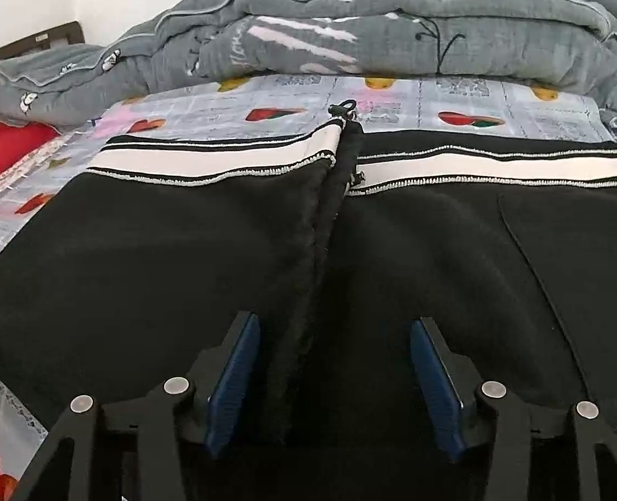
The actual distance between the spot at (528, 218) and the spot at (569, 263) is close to 3.7cm.
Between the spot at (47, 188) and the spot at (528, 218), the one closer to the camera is the spot at (528, 218).
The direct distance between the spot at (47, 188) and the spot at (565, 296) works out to 52.4cm.
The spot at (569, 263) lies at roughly 12.5cm from the camera.
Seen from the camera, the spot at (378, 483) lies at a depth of 8.2cm.
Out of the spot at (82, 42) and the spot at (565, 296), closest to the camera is the spot at (565, 296).
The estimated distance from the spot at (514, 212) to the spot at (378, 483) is 15.1cm.
